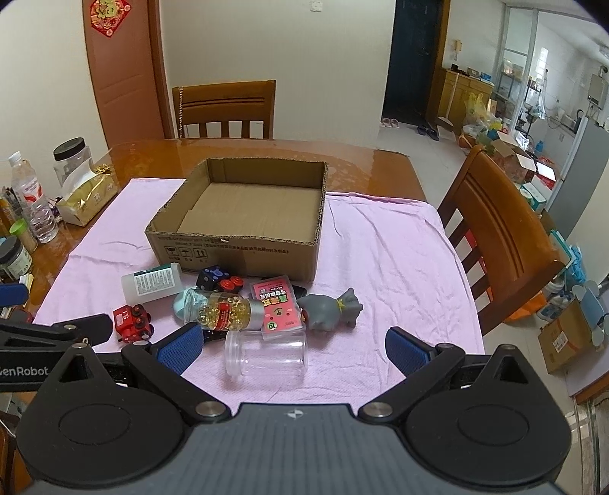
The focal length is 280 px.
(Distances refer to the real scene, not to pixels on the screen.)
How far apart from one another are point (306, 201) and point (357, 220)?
0.104m

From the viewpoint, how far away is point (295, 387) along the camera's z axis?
1.011 ft

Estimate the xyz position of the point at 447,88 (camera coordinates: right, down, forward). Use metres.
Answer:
(1.964, -2.221, 2.745)

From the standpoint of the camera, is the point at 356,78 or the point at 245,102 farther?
the point at 356,78

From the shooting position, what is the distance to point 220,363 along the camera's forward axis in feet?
1.070

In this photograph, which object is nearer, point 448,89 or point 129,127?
point 129,127

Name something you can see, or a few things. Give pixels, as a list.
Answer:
- clear jar (267, 354)

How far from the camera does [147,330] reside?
1.088ft

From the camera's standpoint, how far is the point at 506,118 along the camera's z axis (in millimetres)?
2695

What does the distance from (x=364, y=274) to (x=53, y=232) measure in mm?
671

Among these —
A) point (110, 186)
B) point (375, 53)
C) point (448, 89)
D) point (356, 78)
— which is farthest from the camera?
point (448, 89)

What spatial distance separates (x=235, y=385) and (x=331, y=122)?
86.67 inches

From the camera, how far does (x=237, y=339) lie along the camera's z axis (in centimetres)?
30.1

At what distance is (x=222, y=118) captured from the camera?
937 mm

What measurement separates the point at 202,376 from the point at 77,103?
1658 mm

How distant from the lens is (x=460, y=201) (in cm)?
59.0

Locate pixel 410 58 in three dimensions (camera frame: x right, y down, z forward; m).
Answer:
(1.588, -2.784, 2.896)

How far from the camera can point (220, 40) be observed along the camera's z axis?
1.611m
